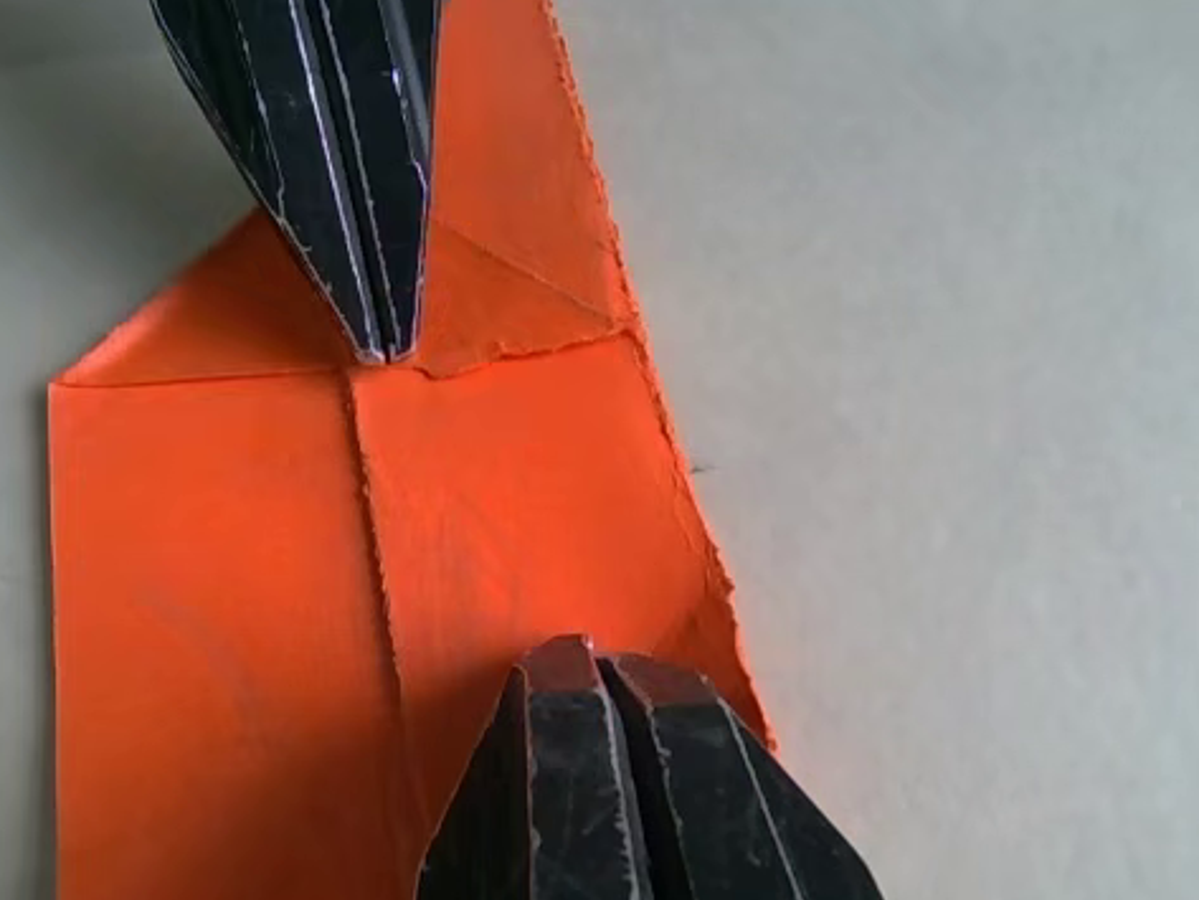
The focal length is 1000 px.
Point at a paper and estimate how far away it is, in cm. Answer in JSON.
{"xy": [315, 551], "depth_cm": 11.1}
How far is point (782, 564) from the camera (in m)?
0.11
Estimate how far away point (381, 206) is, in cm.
11.2
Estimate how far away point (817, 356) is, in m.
0.13
